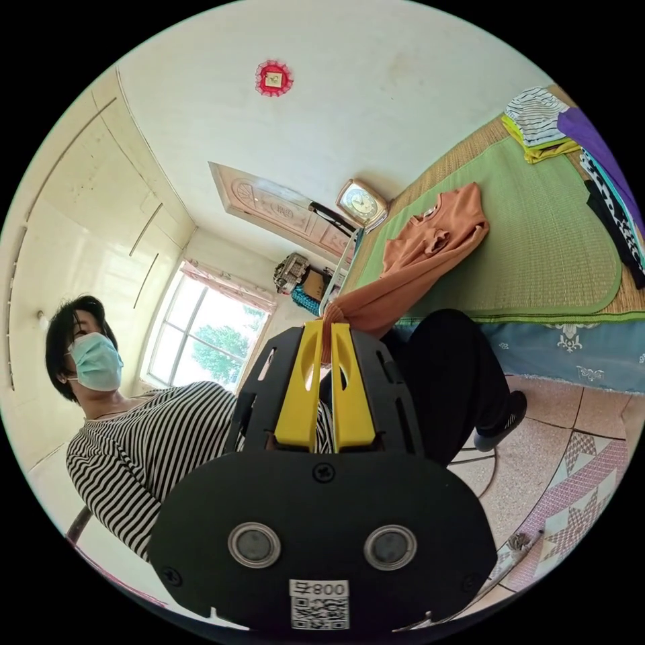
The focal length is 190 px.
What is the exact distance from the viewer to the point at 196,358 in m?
3.234

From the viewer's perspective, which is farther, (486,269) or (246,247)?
(246,247)

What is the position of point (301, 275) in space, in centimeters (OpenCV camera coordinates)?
(-33.6, -75.5, 270.5)

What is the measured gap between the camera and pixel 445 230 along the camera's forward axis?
0.497 m

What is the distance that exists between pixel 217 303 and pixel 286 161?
2.891m

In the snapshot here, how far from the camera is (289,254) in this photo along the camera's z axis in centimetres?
289.9

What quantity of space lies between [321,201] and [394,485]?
1883 millimetres

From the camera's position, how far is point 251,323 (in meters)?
3.403

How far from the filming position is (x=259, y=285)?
3.304 m

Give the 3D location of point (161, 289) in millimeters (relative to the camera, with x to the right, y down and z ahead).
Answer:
(-3103, -705, 2747)

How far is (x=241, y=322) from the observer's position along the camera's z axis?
11.039 ft

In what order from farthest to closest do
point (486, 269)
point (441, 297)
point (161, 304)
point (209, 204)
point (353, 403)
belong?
point (161, 304), point (209, 204), point (441, 297), point (486, 269), point (353, 403)

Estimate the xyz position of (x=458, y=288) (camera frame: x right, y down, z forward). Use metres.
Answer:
(0.337, -0.096, 0.395)

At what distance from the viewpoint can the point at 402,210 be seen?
3.130 feet

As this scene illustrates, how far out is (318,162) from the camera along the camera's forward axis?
1065 mm

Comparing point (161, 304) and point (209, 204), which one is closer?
point (209, 204)

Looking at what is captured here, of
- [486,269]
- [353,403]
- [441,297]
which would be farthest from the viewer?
[441,297]

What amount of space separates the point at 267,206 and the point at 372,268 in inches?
66.85

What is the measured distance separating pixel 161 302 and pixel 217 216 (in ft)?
6.553

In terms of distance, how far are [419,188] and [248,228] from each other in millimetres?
2472

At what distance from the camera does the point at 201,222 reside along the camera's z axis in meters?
2.683

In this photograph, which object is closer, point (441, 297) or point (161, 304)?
point (441, 297)

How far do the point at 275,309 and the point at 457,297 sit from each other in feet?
10.533
